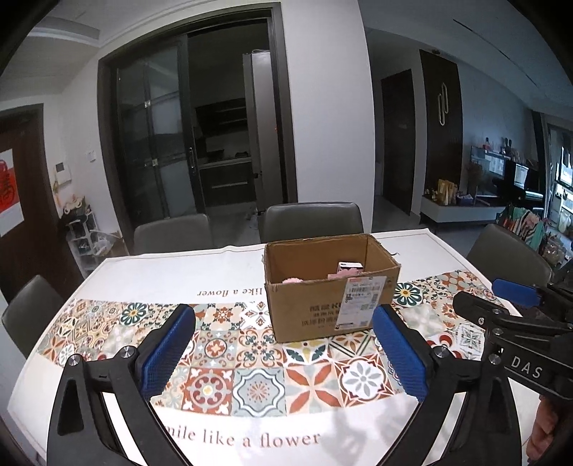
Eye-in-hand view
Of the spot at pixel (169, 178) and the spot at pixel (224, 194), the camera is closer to the spot at pixel (169, 178).
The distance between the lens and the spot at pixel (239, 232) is 2.57 m.
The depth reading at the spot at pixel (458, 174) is 2.14 m.
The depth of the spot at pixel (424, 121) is 1.93 m.
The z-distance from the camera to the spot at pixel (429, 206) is 2.16 m.
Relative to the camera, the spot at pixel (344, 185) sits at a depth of 1.51 m.
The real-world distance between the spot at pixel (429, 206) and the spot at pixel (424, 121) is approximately 1.05 m.
